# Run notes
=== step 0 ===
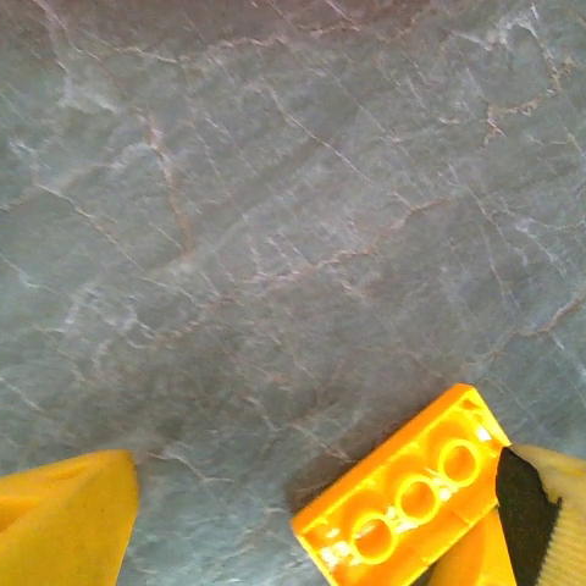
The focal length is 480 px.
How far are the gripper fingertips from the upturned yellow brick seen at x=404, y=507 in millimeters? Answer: The fingertips are 53 millimetres from the upturned yellow brick seen at x=404, y=507.
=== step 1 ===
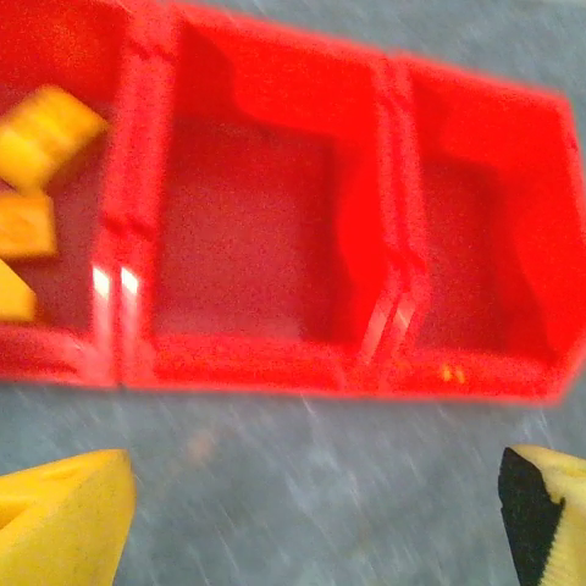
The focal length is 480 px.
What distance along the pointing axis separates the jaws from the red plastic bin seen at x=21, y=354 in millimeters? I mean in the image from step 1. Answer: That'd be 99 millimetres.
